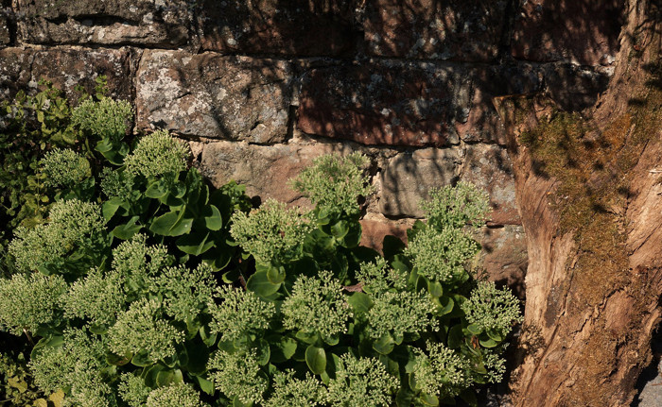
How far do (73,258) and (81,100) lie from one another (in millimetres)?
842

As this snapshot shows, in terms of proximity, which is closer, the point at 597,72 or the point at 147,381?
the point at 147,381

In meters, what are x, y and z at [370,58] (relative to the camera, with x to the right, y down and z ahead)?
(0.19, -0.71, 2.77)

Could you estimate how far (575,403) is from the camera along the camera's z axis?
2307 mm

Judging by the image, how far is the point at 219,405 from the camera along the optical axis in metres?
2.38

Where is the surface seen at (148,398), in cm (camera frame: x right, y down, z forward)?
(-68, 73, 210)

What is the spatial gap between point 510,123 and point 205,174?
5.00ft

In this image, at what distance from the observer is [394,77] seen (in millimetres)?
2766

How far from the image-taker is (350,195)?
2.14m

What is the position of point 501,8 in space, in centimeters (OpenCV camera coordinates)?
(81, -93, 270)

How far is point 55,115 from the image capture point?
2.77m

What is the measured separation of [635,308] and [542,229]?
18.1 inches

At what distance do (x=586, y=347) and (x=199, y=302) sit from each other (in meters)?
1.54

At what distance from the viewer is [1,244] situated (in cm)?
285

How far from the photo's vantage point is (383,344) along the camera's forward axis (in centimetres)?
213

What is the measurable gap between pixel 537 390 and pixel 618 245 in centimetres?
72

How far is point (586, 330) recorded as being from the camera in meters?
2.26

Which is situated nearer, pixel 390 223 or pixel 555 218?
pixel 555 218

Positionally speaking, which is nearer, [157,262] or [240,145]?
[157,262]

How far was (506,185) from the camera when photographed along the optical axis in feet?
9.56

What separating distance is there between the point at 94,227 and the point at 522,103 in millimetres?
1878
